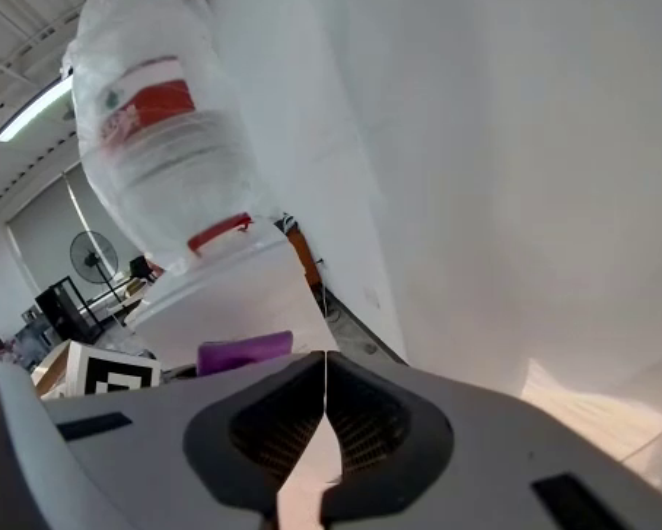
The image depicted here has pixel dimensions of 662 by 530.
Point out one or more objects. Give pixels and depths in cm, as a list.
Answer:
- bottle [158,154]: 23.3 cm

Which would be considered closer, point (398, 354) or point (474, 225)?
point (474, 225)

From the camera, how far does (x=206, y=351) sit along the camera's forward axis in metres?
0.223

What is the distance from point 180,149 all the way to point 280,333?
290 mm

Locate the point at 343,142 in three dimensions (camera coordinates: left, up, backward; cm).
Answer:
(-3.3, 32.2, -52.4)

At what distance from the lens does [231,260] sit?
12.40 inches

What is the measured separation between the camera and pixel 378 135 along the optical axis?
0.402 m

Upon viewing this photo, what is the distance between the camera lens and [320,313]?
14.58 inches

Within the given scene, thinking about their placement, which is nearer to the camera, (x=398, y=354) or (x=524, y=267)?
(x=524, y=267)

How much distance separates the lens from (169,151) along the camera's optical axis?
0.781 ft

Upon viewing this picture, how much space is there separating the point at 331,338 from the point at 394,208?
0.315 m

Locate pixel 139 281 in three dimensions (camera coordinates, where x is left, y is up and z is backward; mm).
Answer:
(2539, -270, -2383)

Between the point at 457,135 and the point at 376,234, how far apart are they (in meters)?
0.373

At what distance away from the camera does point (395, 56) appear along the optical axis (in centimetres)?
25.7

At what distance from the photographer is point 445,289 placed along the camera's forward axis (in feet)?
1.514

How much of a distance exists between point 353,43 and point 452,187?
1.118ft

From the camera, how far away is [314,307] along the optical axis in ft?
1.187

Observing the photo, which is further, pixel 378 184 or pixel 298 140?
pixel 298 140
